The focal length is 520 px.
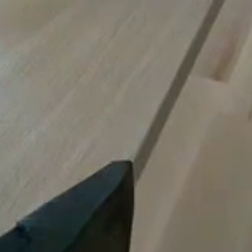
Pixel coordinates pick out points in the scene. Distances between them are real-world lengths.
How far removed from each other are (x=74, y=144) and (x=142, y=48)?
0.139 ft

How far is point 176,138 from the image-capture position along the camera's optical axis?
1.087ft

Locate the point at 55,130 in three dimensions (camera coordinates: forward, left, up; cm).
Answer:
(17.1, 2.2, -0.1)

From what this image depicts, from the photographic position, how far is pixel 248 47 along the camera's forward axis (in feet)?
1.180

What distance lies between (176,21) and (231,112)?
0.521 feet

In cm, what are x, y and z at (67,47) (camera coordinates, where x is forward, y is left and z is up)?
(18.8, 2.0, 2.8)

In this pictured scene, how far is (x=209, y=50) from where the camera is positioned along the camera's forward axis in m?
0.365

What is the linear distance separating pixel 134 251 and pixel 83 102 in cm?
14.8

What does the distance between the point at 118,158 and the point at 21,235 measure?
87 mm

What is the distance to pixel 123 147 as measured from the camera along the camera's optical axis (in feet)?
0.534

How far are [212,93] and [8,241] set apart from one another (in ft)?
0.930

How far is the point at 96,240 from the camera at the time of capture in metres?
0.079

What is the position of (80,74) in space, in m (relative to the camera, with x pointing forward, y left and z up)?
(0.181, 0.015, 0.018)

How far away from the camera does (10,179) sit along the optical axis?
0.538 ft

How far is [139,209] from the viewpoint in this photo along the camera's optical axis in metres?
0.311

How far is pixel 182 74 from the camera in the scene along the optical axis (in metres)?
0.179

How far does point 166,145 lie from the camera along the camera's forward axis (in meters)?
0.330
